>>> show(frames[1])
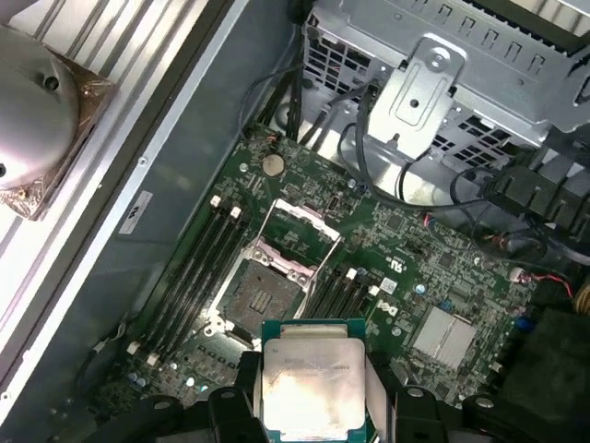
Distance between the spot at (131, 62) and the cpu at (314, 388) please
Approx. 367 millimeters.

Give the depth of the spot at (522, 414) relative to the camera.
Approx. 99 millimeters.

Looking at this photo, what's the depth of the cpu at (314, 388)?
Approx. 152 millimeters.

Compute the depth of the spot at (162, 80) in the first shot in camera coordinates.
Approx. 191 millimeters.

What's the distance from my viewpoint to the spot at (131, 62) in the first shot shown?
Approx. 372 millimeters.

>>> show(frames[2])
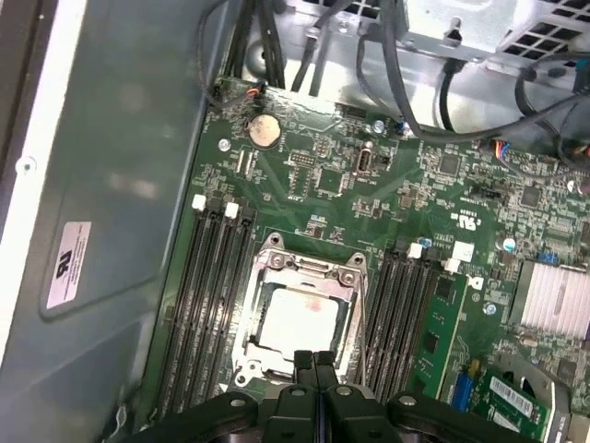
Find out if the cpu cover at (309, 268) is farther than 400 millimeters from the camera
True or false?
False.

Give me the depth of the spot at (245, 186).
Approx. 237 millimeters.

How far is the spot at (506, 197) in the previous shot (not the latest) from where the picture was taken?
Approx. 265 millimeters.

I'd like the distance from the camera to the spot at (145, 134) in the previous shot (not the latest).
Approx. 191 millimeters.

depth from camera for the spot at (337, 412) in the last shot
Approx. 101 millimeters.

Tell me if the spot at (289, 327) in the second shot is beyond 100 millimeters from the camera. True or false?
True.

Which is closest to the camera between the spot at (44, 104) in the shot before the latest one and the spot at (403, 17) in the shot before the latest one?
The spot at (403, 17) in the shot before the latest one.

